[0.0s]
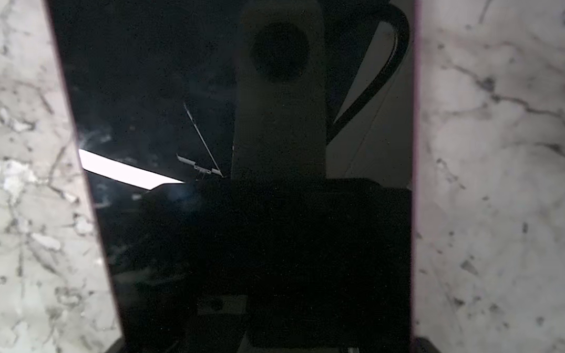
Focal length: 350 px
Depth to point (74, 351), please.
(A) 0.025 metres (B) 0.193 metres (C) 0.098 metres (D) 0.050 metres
C
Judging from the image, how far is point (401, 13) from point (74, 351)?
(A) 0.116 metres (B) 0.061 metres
A
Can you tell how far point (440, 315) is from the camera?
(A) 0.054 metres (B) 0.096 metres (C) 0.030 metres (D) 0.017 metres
B
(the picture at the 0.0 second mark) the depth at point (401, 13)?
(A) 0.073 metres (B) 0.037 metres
A
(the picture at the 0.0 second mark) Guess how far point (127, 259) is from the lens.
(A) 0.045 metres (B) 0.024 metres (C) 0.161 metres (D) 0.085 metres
D
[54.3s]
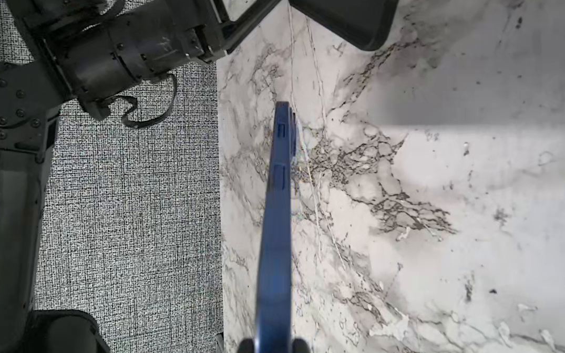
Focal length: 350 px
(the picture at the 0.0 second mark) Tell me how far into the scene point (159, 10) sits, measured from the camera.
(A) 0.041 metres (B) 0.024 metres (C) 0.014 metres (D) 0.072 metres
D
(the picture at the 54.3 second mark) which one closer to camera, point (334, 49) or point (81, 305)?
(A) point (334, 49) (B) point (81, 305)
A
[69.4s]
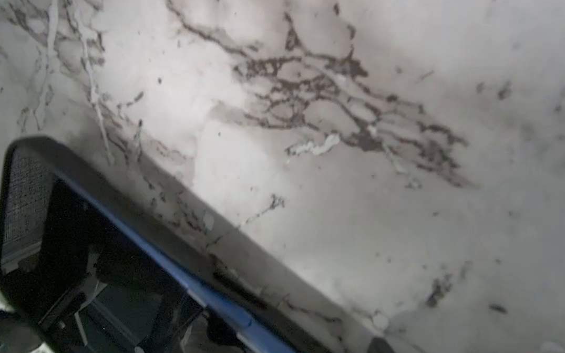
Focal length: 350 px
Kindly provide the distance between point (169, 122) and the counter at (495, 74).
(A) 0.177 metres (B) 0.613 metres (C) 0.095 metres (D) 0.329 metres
C
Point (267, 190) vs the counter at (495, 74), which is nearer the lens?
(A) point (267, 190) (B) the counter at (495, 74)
B
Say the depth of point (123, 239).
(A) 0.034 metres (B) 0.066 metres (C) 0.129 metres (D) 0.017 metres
C
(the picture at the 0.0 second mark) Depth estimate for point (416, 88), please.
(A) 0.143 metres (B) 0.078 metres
B
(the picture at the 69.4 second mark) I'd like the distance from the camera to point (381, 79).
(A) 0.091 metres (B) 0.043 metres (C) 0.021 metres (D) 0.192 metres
A
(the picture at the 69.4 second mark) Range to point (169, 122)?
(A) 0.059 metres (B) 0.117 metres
B
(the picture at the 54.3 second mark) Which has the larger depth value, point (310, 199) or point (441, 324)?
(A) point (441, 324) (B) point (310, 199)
B
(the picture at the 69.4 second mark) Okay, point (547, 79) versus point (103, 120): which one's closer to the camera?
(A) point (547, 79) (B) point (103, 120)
A
